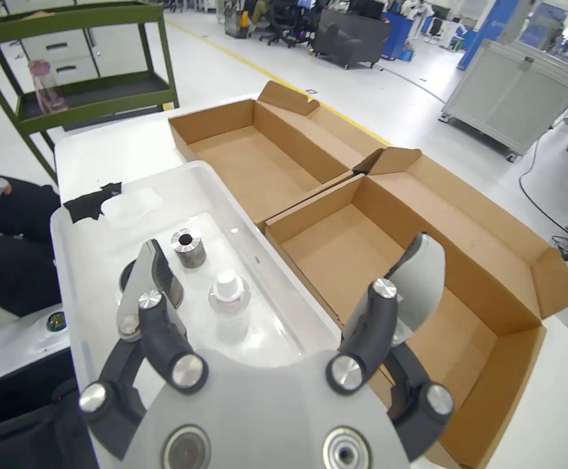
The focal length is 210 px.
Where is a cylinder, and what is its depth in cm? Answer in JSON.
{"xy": [188, 248], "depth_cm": 27.6}
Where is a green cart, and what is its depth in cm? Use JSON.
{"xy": [118, 19], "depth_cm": 68.6}
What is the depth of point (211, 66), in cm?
247.4
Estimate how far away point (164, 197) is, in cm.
30.9
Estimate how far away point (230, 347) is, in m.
0.256
